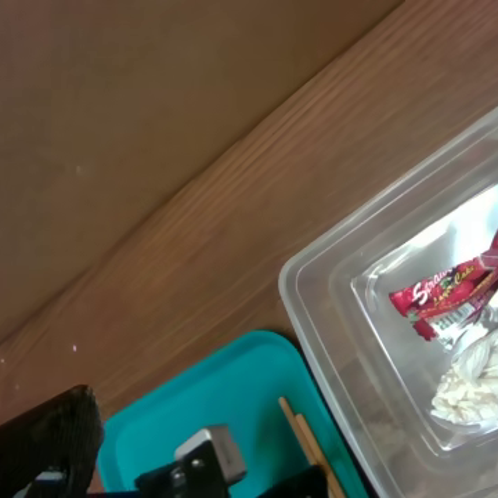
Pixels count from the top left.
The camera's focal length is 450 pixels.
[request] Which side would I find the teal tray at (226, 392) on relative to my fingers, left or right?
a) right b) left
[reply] b)
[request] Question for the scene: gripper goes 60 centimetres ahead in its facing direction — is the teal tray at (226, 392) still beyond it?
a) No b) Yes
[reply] a)
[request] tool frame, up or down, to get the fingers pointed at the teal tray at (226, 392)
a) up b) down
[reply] b)
